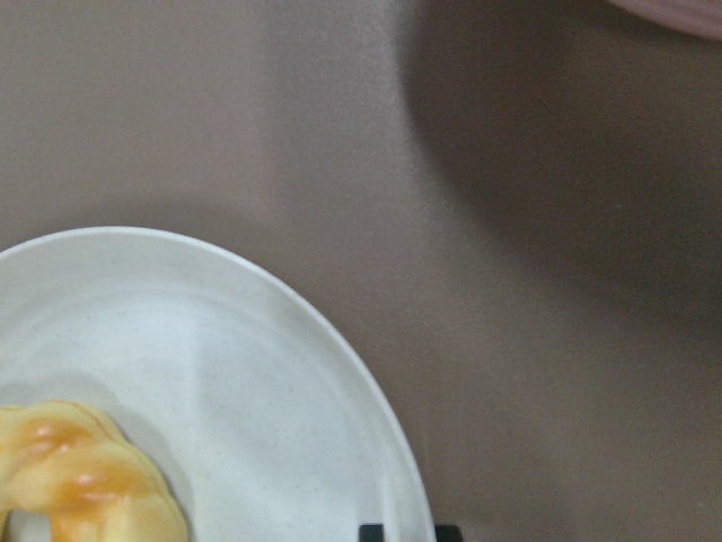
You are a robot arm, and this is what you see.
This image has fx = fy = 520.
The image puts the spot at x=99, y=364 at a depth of 6.8 inches.
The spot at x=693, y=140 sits 5.9 inches from the camera.
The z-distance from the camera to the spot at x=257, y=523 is 6.4 inches.
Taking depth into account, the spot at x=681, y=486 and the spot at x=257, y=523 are 4.9 inches apart.
